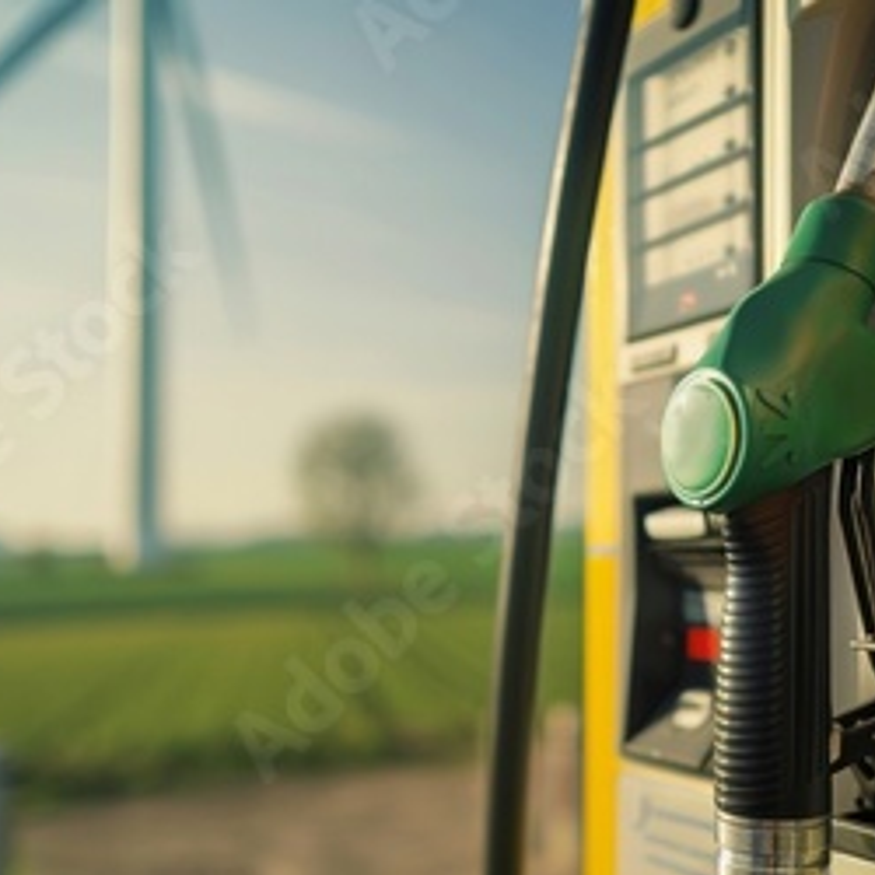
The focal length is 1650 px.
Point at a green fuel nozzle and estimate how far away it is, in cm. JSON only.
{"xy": [792, 369], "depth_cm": 83.6}
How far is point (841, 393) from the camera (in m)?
0.849
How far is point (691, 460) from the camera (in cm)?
85.0
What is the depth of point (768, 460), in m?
0.831
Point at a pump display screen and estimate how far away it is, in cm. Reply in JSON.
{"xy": [691, 180], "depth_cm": 115.5}
